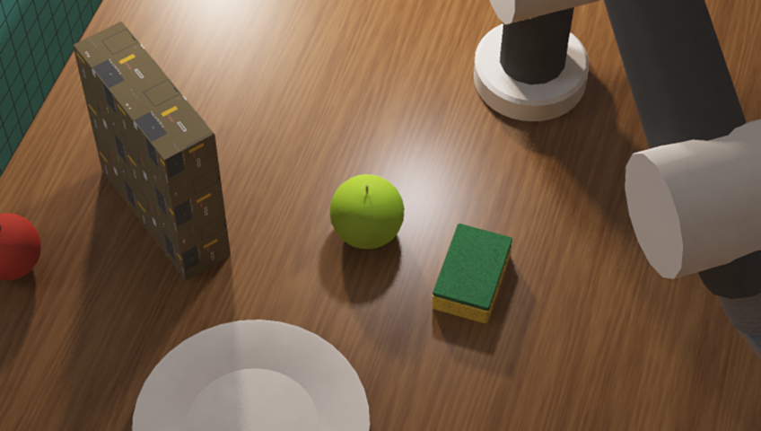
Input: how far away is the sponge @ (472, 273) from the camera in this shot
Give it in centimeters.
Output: 156
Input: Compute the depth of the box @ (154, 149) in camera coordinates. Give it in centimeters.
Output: 143
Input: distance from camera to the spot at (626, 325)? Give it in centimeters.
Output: 156
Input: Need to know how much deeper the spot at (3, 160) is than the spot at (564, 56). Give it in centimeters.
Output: 54
